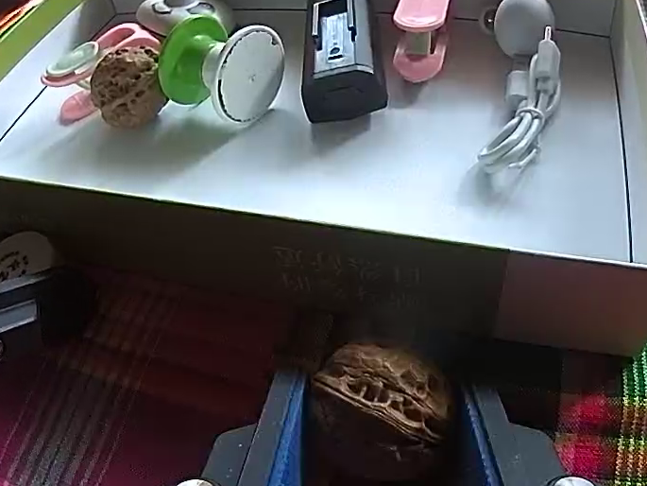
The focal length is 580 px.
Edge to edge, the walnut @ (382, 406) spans 1.1 inches.
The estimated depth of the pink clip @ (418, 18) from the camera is 7.3 inches.
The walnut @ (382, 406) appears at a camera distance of 4.1 inches.
